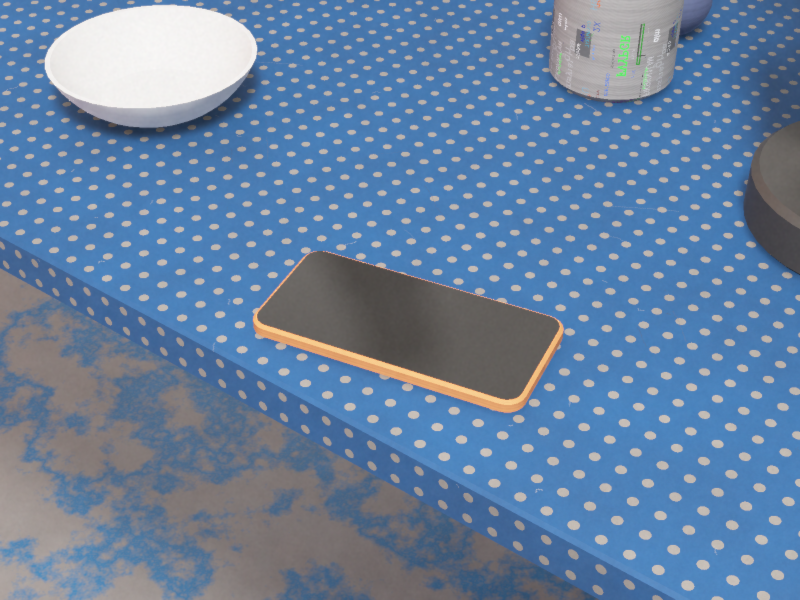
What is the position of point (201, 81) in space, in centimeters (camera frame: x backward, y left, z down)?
(-90.0, 13.2, -14.5)

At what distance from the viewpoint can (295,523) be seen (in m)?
1.594

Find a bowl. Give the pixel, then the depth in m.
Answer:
(151, 64), 0.913 m

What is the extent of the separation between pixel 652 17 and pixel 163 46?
0.325 meters

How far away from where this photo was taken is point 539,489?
62.2 cm

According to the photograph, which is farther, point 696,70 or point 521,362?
point 696,70

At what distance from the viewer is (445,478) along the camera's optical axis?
632 mm

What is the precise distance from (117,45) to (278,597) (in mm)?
784

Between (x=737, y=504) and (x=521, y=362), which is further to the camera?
(x=521, y=362)

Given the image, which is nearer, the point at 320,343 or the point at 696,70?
the point at 320,343

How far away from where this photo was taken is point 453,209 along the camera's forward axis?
0.793 metres

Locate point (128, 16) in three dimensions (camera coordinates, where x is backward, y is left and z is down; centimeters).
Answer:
(-91.2, 18.2, -19.0)

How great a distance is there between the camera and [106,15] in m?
0.906

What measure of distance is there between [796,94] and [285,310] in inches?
15.68

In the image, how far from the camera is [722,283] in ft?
2.427

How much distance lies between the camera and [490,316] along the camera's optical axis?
0.705m

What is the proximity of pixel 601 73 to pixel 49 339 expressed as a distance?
1171 millimetres

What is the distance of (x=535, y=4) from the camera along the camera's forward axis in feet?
3.266
